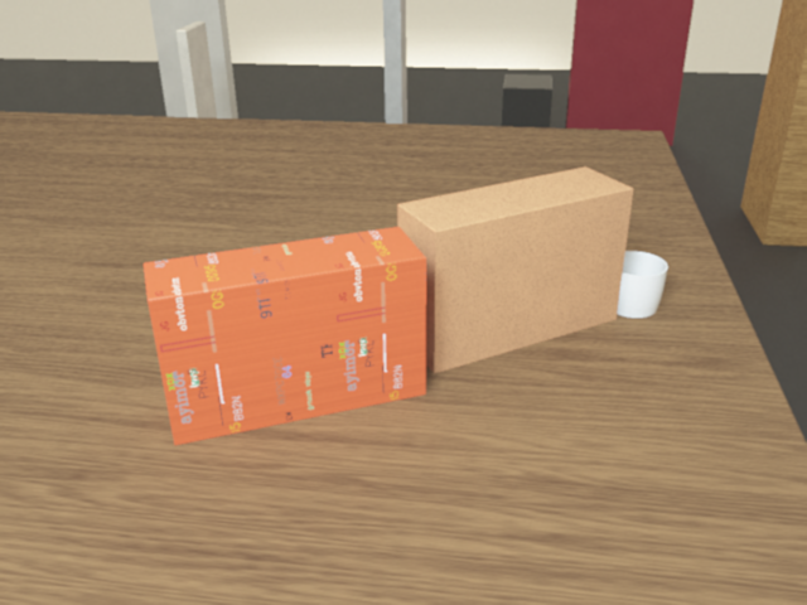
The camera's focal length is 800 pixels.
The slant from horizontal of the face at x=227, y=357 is 90 degrees.
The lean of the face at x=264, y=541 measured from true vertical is 90 degrees.
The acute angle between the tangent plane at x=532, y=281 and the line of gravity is 0 degrees.
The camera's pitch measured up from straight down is 62 degrees.
